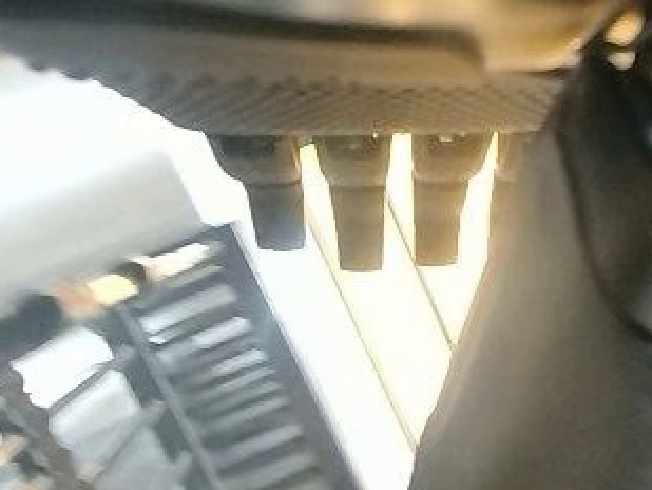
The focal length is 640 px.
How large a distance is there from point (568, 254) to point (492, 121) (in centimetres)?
3.6

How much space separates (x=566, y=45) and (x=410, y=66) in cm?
1.4

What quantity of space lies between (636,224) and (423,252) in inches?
4.61

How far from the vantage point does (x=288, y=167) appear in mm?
136

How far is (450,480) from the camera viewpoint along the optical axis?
0.060m

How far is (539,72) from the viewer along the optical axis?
0.061m

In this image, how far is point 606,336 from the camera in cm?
4.7

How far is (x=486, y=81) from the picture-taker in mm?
64

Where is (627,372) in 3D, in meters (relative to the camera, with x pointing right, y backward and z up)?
(0.024, -0.047, -0.010)

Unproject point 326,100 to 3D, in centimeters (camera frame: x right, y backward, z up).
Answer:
(0.0, -7.7, 1.7)

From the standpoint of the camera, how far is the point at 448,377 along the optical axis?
64mm

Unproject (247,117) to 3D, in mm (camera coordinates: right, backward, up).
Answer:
(-9, -87, 16)

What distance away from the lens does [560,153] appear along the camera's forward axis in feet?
0.169

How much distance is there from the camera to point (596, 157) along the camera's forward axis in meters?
0.048

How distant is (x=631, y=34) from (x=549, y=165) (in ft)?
0.042

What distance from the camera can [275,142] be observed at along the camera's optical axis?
0.385 feet
